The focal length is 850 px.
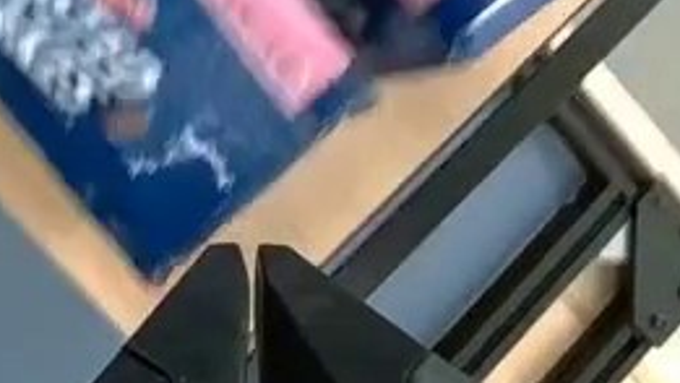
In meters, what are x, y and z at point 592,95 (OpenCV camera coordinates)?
(0.110, -0.043, 0.404)

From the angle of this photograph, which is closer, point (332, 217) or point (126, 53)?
point (126, 53)

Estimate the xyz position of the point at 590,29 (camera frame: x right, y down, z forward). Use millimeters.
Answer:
(62, -42, 231)

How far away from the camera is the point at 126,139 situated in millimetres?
109

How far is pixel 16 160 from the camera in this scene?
21.5 cm

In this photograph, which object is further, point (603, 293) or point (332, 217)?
point (603, 293)

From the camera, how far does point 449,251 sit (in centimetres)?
42.1

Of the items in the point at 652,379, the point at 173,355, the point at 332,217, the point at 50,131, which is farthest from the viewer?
the point at 652,379

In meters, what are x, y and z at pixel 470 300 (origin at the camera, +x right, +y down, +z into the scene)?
(0.058, 0.051, 0.417)

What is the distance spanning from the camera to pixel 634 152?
1.339ft

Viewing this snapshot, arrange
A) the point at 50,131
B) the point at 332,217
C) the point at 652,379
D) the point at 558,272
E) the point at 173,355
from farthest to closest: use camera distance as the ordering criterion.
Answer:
the point at 652,379
the point at 558,272
the point at 332,217
the point at 50,131
the point at 173,355

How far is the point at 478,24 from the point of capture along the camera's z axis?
0.123 meters

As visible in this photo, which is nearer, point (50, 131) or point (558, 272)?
point (50, 131)

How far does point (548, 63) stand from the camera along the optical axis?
0.227 metres

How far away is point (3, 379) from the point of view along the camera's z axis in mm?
354

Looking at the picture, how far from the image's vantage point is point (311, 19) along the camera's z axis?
4.74 inches

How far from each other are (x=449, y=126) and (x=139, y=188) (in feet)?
0.516

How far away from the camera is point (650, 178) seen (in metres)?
0.410

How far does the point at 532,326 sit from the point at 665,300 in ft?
0.206

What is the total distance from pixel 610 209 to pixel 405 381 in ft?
1.153

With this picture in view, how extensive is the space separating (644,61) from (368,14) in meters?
1.363
